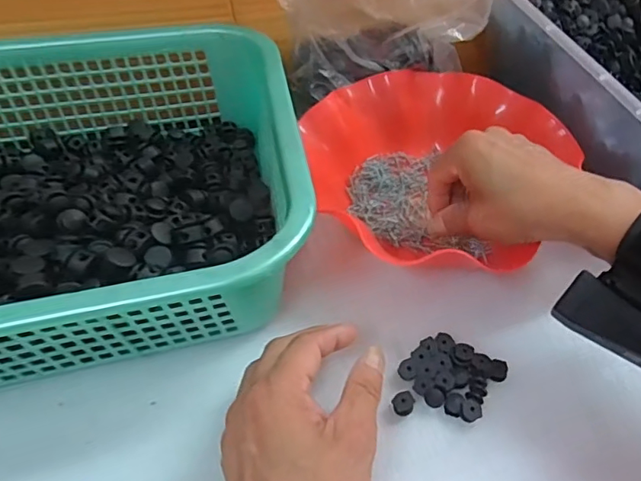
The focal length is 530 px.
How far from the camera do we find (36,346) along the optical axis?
337 mm

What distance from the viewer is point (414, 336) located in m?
0.37

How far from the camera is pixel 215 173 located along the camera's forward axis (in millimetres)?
453

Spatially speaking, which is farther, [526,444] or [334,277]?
[334,277]

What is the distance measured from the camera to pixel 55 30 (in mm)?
508

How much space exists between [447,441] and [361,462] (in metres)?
0.08

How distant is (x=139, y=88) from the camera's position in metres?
0.51

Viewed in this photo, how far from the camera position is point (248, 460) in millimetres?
269

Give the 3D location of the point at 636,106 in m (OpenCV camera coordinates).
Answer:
(0.214, -0.092, 0.325)

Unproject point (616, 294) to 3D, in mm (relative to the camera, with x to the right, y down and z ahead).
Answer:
(170, 32, 278)

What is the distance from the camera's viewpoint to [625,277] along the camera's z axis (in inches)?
11.04

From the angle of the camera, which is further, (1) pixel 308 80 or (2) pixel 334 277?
(1) pixel 308 80

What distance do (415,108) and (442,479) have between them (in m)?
0.31

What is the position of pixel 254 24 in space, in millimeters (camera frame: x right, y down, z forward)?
(-59, -206, 524)

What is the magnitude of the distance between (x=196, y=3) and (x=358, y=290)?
0.30 meters

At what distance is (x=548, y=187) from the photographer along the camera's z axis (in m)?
0.30

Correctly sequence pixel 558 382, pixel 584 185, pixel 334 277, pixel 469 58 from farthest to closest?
pixel 469 58 > pixel 334 277 > pixel 558 382 > pixel 584 185

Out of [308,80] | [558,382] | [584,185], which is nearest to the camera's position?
[584,185]

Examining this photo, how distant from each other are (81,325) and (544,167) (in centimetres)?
28.8

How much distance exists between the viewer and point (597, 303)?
283 mm

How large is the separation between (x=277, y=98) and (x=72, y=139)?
20.8cm

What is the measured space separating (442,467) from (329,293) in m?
0.15

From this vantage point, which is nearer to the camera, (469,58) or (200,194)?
(200,194)
